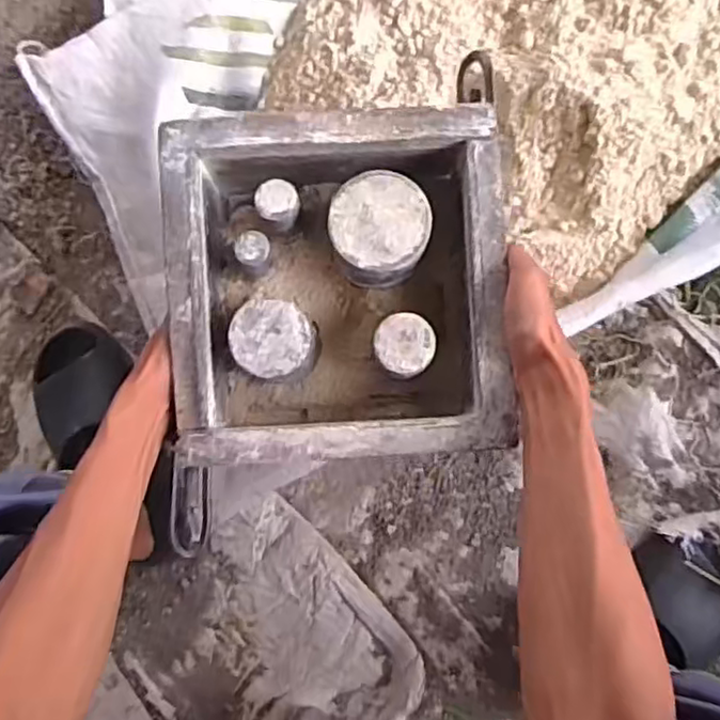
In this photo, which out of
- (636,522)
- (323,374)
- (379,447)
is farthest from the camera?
(636,522)

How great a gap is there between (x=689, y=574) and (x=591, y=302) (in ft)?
0.842

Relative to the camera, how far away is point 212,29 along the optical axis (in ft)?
2.315

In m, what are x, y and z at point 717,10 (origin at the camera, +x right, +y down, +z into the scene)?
(0.340, -0.333, 0.666)

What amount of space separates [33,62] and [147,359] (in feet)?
1.303

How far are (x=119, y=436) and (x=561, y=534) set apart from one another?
0.288 meters

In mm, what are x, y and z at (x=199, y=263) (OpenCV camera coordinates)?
(-115, -69, 499)

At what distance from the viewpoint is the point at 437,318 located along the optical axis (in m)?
0.580

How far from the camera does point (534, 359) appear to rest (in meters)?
0.471

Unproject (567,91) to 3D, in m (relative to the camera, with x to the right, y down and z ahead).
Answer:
(0.188, -0.243, 0.634)

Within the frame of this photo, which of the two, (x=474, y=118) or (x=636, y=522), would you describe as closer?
(x=474, y=118)

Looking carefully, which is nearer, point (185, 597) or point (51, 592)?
point (51, 592)

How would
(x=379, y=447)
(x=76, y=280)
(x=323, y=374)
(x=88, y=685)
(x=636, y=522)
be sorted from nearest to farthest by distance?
1. (x=88, y=685)
2. (x=379, y=447)
3. (x=323, y=374)
4. (x=636, y=522)
5. (x=76, y=280)

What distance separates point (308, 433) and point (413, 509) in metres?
0.254

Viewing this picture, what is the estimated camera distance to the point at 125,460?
18.07 inches

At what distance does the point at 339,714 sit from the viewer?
2.279ft

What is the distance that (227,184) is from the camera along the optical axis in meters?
0.597

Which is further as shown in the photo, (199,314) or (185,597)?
(185,597)

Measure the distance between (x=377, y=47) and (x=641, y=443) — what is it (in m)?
0.463

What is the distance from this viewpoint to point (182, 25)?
0.700 metres

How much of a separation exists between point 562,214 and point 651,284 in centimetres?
10.6

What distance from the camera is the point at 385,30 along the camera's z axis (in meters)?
0.685

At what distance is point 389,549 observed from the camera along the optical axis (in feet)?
2.324
